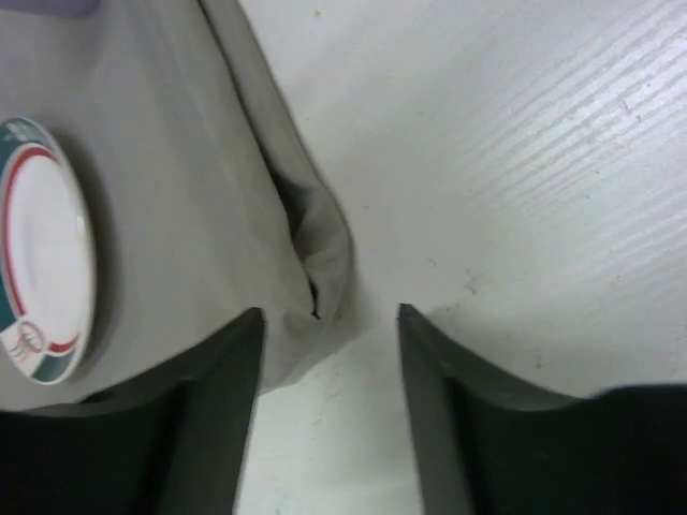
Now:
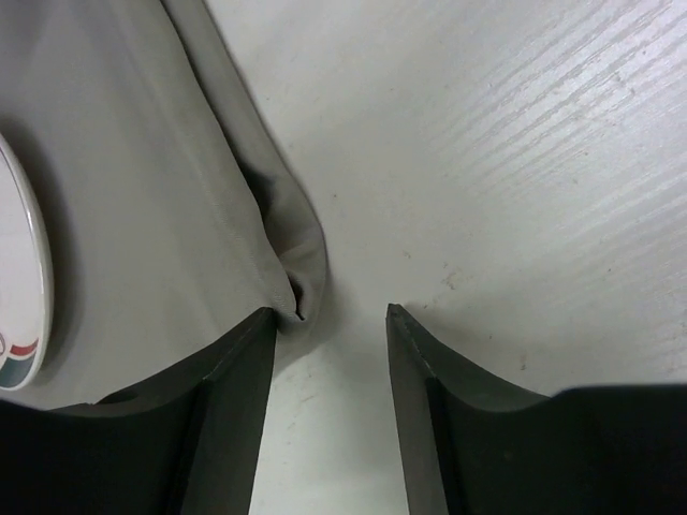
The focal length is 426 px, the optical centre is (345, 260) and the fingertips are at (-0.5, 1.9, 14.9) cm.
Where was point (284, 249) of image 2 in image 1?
[310, 254]
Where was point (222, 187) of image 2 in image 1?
[253, 199]
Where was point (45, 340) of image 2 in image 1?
[85, 338]
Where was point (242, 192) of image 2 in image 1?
[271, 204]
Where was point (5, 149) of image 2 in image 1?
[60, 157]
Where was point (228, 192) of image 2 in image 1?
[258, 204]
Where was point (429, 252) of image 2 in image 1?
[453, 259]
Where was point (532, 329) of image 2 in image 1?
[547, 332]
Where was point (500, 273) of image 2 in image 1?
[518, 279]
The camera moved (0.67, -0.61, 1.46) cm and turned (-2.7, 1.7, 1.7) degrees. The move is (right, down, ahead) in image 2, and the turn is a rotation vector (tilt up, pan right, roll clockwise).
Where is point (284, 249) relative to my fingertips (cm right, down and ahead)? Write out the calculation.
In image 1: (310, 254)
Lens distortion: small
Corrected for the turn = (310, 254) rotated by (2.7, -1.7, -1.7) degrees = (297, 235)
Disparity in y = 235 - 249 = -14 px
Pixels from centre = 235 - 260 = -25 px
Depth = (focal length * move down - pixels from centre * move ahead) / disparity = (426 * (-0.61) - (-25) * 1.46) / (-14) = (-259.86 - (-36.5)) / (-14) = -223.36 / (-14) = 16.0 cm
Right of the camera = (x - centre x) * depth / focal length = (284 - 345) * 16.0 / 426 = -2.3 cm
Down from the camera = (y - centre y) * depth / focal length = (249 - 260) * 16.0 / 426 = -0.4 cm
Offset = (right, down, depth) - fingertips = (-2.3, -0.4, 16.0) - (-0.5, 1.9, 14.9) = (-1.8, -2.3, 1.1) cm
Would closing now pinch that exact spot? no
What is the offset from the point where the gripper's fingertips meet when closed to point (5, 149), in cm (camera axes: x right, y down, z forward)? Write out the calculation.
In image 1: (60, 157)
Lens distortion: small
Corrected for the turn = (60, 157) rotated by (2.7, -1.7, -1.7) degrees = (34, 142)
Disparity in x = 34 - 5 = 29 px
Pixels from centre = 34 - 345 = -311 px
Depth = (focal length * move right - pixels from centre * move ahead) / disparity = (426 * 0.67 - (-311) * 1.46) / 29 = (285.42 - (-454.06)) / 29 = 739.48 / 29 = 25.5 cm
Right of the camera ~ -20.7 cm
Down from the camera ~ -6.8 cm
Offset = (right, down, depth) - fingertips = (-20.7, -6.8, 25.5) - (-0.5, 1.9, 14.9) = (-20.2, -8.7, 10.6) cm
Would closing now pinch that exact spot? no
